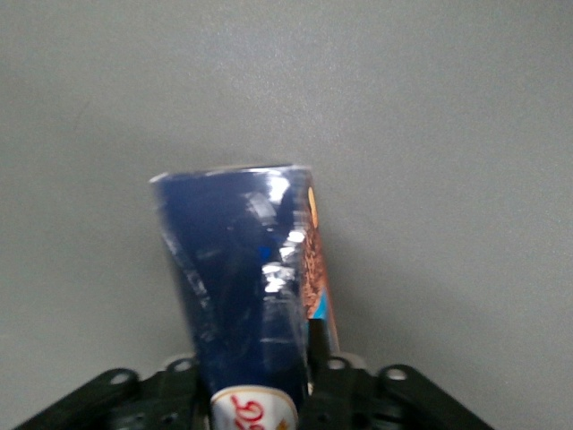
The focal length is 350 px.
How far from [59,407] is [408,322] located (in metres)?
0.150

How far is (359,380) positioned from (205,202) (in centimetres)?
7.8

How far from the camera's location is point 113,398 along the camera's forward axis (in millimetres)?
101

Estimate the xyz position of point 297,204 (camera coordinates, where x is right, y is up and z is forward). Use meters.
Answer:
(0.003, 0.006, 0.137)

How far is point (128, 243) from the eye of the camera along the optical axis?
0.179 m

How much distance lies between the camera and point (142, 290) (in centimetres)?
18.3

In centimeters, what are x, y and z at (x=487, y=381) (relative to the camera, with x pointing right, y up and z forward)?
(10.5, -8.5, 18.2)

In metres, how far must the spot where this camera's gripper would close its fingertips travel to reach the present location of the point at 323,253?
0.047

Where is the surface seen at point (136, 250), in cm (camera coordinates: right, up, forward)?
(-7.9, -1.6, 17.9)

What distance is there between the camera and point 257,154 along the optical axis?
166 mm

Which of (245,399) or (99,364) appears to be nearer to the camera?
(245,399)

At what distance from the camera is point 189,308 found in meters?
0.113

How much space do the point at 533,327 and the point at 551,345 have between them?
14 mm

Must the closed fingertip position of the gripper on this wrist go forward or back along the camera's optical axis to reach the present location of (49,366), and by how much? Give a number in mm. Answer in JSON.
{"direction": "forward", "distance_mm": 31}

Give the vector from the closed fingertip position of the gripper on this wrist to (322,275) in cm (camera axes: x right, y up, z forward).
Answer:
(2.9, 2.5, 0.6)

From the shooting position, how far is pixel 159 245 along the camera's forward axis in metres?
0.178

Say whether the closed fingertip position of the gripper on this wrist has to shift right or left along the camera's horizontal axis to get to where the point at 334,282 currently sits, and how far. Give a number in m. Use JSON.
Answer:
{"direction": "right", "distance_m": 0.035}

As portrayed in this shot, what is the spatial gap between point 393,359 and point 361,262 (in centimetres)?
5.7

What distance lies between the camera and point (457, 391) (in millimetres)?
183

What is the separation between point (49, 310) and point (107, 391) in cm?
11.6

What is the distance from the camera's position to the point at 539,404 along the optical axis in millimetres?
182

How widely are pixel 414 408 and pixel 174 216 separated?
0.092 meters

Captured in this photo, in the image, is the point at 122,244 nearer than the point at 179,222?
No

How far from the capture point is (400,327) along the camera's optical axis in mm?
180

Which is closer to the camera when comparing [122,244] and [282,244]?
[282,244]
